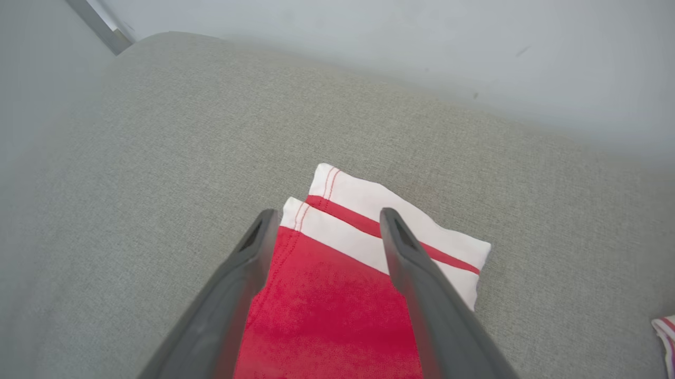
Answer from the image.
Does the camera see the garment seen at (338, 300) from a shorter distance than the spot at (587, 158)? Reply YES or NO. YES
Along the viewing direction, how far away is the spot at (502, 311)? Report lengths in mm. Roughly 194 millimetres
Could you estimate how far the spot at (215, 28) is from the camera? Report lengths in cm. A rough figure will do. Roughly 58 centimetres
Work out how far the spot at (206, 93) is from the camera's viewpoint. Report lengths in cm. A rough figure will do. Roughly 33 centimetres
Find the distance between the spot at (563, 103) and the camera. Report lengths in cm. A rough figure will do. Roughly 36 centimetres
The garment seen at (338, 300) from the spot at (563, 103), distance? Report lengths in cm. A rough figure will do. Roughly 41 centimetres
